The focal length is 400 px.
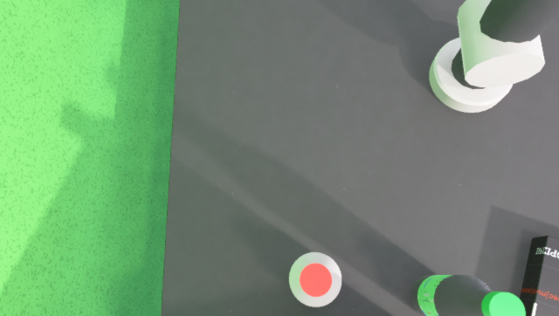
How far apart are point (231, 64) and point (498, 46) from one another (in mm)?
414

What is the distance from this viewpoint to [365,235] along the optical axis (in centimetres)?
60.4

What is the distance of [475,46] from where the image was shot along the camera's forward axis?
523 mm

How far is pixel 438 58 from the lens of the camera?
638 millimetres

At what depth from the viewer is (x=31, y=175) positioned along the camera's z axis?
540 millimetres

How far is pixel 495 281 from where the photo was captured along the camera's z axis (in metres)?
0.571

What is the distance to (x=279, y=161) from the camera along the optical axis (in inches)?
25.48

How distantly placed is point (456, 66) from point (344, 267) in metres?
0.348

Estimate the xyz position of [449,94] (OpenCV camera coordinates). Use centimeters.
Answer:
(26.4, -9.9, 62.1)

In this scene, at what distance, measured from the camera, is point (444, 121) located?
0.643 metres

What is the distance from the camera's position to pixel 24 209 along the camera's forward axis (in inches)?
20.64

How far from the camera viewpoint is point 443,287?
446 millimetres

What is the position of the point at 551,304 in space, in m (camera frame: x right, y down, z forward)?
(0.352, 0.189, 0.519)

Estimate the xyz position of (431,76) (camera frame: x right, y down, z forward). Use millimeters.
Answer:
(247, -132, 647)
